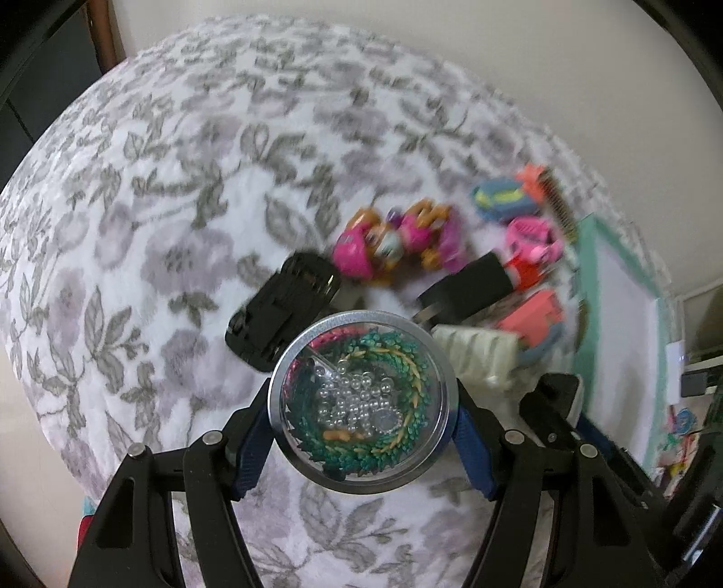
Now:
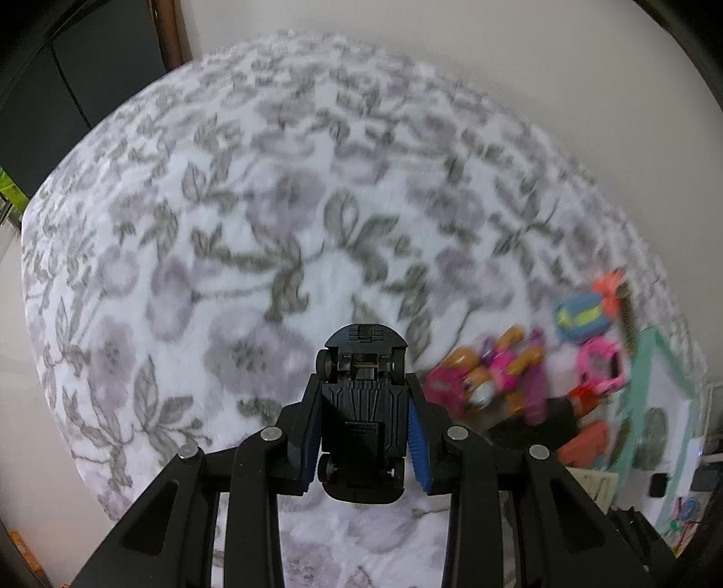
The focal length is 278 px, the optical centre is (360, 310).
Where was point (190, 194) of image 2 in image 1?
[131, 154]
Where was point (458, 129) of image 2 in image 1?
[367, 69]
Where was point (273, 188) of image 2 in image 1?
[199, 132]
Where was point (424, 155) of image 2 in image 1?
[331, 90]
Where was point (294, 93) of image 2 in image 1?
[218, 64]
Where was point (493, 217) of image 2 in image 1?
[397, 126]
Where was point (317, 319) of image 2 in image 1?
[235, 217]
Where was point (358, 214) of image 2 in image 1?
[268, 136]
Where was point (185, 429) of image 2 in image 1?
[125, 342]
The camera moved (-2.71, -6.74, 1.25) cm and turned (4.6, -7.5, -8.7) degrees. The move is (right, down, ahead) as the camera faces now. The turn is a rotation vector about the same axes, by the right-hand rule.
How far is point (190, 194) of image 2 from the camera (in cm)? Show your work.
Same point in image 1: (131, 154)
Lens distortion: too large to triangulate
Estimated depth: about 19.7 cm
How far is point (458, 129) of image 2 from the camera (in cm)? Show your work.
Same point in image 1: (367, 69)
Lens distortion: too large to triangulate
Estimated depth: about 25.8 cm
